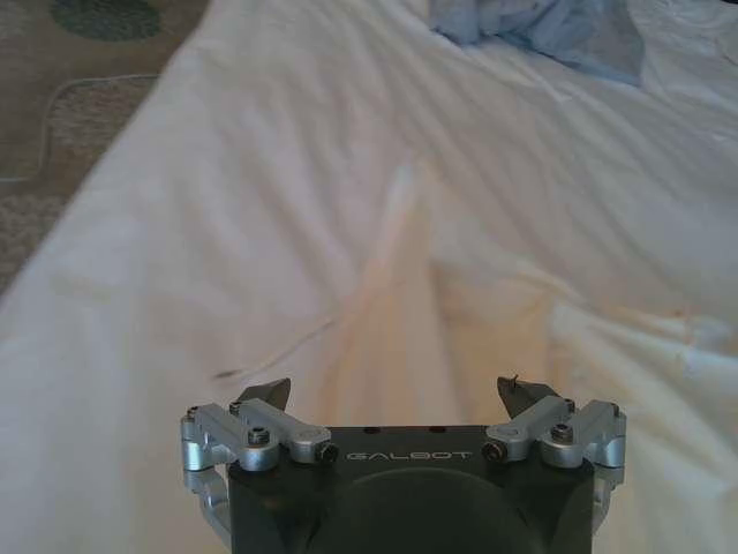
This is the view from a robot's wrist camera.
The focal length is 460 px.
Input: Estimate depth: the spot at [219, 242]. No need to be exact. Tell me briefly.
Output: It's about 348 millimetres away.
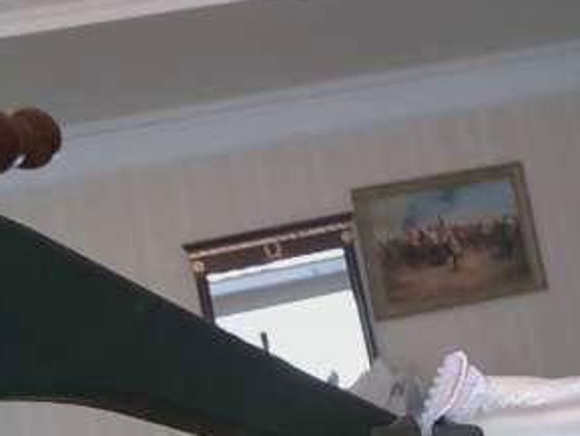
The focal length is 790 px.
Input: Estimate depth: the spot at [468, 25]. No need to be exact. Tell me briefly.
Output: It's about 3264 millimetres away.
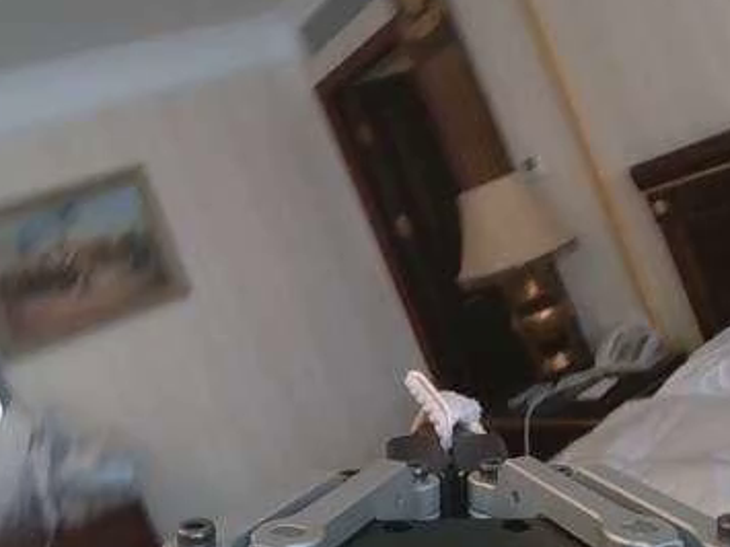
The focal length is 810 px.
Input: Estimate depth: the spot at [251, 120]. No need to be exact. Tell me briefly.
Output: It's about 3850 millimetres away.
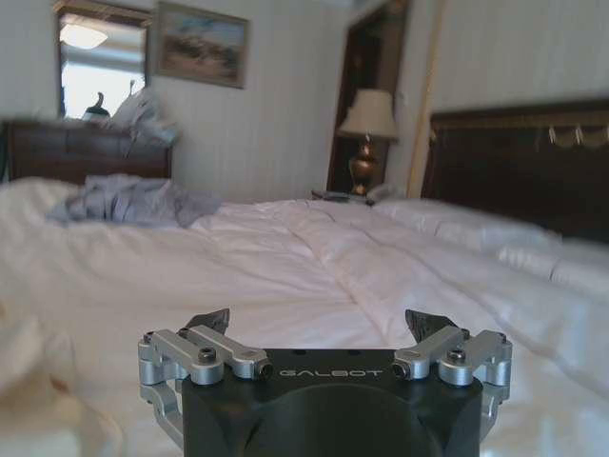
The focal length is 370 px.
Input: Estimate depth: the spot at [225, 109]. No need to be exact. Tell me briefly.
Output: It's about 3514 millimetres away.
